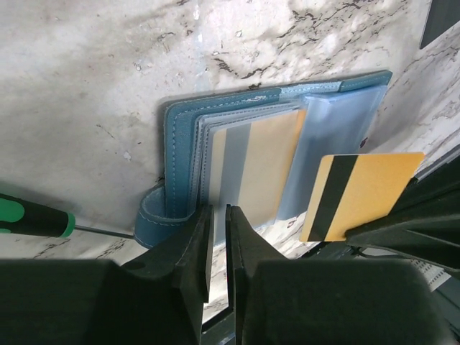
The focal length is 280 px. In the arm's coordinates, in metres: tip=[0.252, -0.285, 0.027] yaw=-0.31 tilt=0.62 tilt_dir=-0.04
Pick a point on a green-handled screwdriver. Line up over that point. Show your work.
Green-handled screwdriver: at (23, 217)
Where the gripper would land: (216, 207)
Error right in the picture ≈ -0.074 m
Error up in the picture ≈ 0.040 m, ignoring height (the point only appears below the landing spot because of the viewpoint)
Picture right, in the arm's axes = (cos(yaw), sin(yaw)) = (cos(-0.31), sin(-0.31)) = (0.952, -0.305)
Picture up, in the arm's axes = (-sin(yaw), cos(yaw)) = (0.305, 0.952)
Move = error right × picture right + error up × picture up = -0.074 × (0.952, -0.305) + 0.040 × (0.305, 0.952) = (-0.058, 0.061) m
Goal = tip + move = (0.252, -0.285) + (-0.058, 0.061) = (0.194, -0.224) m
Distance to move = √((-0.058)² + 0.061²) = 0.084 m
Lined up before the move (within 0.02 m)? 0.084 ≥ 0.02, so no
